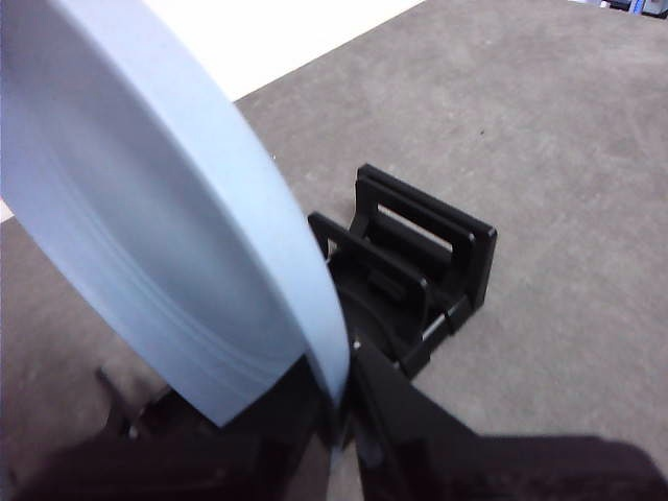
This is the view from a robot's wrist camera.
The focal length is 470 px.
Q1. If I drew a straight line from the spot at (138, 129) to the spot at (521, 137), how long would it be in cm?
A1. Measured point to point, the spot at (138, 129) and the spot at (521, 137) are 47.0 centimeters apart.

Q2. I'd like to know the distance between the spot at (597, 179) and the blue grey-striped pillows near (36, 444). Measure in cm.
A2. This photo doesn't show any blue grey-striped pillows.

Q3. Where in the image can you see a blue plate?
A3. (137, 209)

